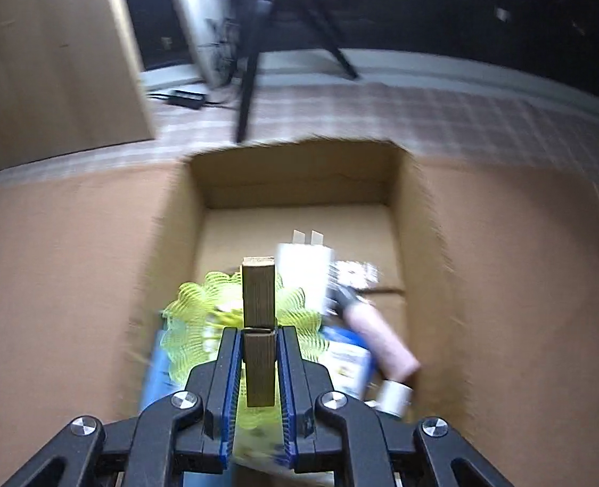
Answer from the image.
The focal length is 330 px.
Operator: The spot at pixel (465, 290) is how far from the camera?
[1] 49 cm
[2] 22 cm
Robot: [2] 22 cm
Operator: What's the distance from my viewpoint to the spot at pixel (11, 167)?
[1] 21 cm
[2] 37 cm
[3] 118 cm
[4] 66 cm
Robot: [2] 37 cm
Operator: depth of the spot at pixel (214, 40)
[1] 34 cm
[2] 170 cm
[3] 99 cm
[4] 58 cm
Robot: [1] 34 cm
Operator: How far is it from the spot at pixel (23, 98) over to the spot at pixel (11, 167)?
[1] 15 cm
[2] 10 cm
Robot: [1] 15 cm
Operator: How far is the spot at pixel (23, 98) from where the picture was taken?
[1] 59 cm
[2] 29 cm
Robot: [2] 29 cm
